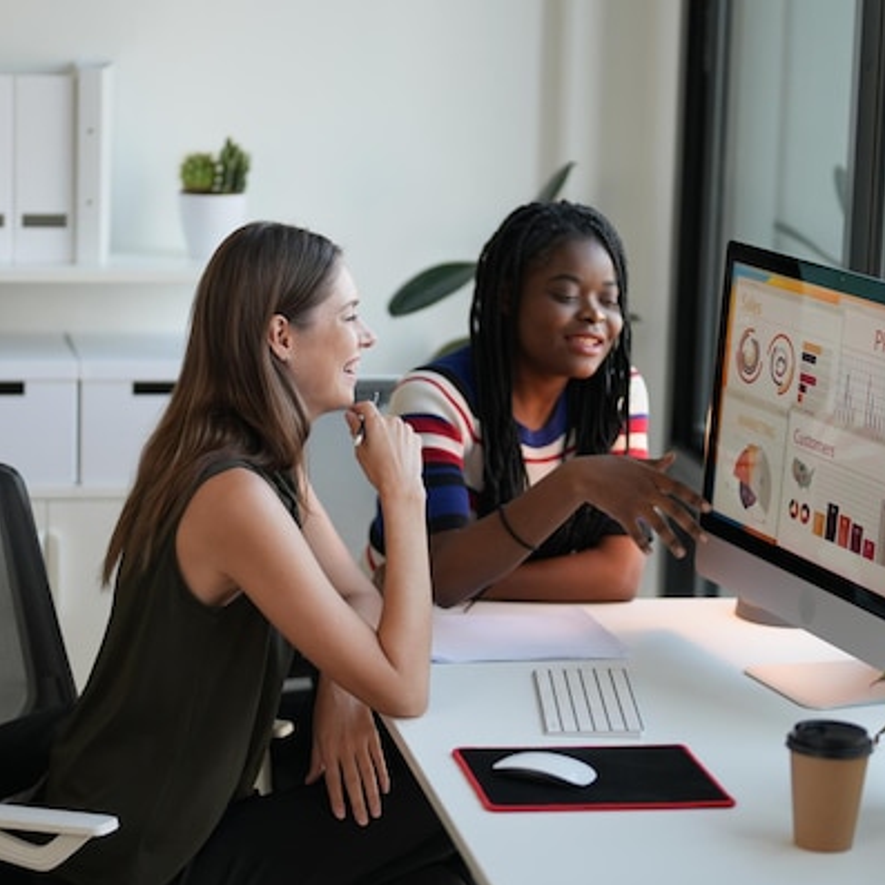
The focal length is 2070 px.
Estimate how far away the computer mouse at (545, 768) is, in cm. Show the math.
Endpoints: (497, 759), (597, 779)
Physical size: about 10.1 cm
Size in the image = sqrt((597 - 497)^2 + (779 - 759)^2) = 102 px
Depth = focal length * physical size / size in the image = 2070 * 10.1 / 102 = 205.0 cm
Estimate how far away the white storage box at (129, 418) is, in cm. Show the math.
Endpoints: (125, 334), (125, 489)
Physical size: about 27.5 cm
Size in the image = 489 - 334 = 155 px
Depth = focal length * physical size / size in the image = 2070 * 27.5 / 155 = 367.3 cm
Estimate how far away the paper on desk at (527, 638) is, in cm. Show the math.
Endpoints: (432, 645), (618, 640)
Physical size: about 23.6 cm
Size in the image = sqrt((618 - 432)^2 + (645 - 640)^2) = 186 px
Depth = focal length * physical size / size in the image = 2070 * 23.6 / 186 = 262.6 cm
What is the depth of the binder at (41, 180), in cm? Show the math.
Endpoints: (44, 74), (44, 263)
Physical size: about 33.7 cm
Size in the image = 263 - 74 = 189 px
Depth = focal length * physical size / size in the image = 2070 * 33.7 / 189 = 369.1 cm
